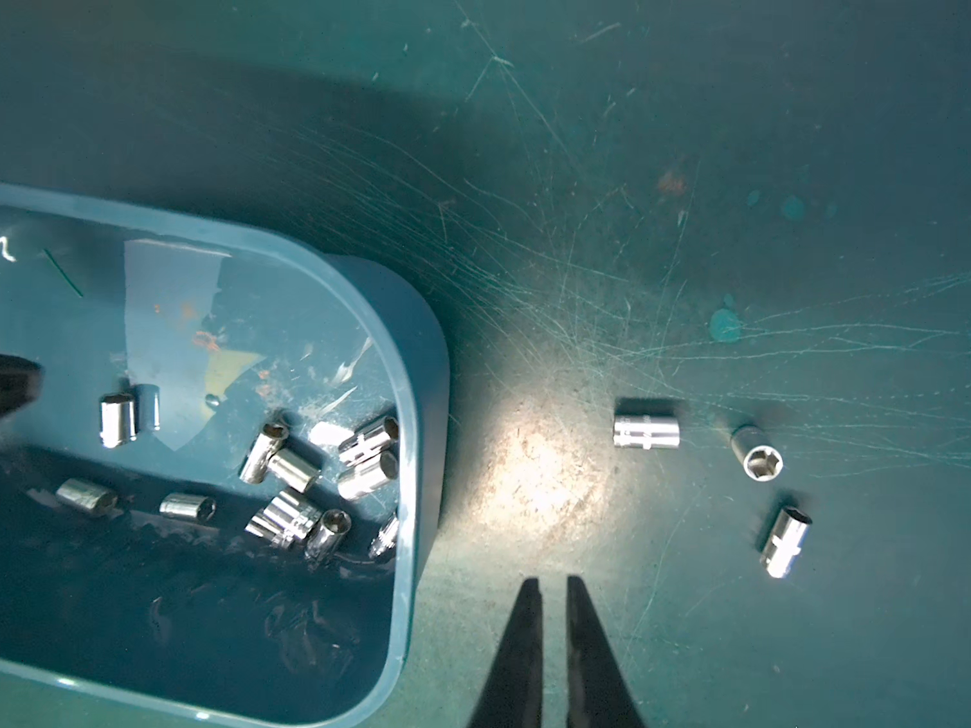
The translucent blue-grey storage box at pixel (136, 606) is the target; the vertical direction the short socket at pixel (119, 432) needs to travel in the image is down.
In the image, the sideways direction toward the translucent blue-grey storage box at pixel (136, 606) for the gripper is left.
In the image, the sideways direction toward the short socket for the gripper is left.
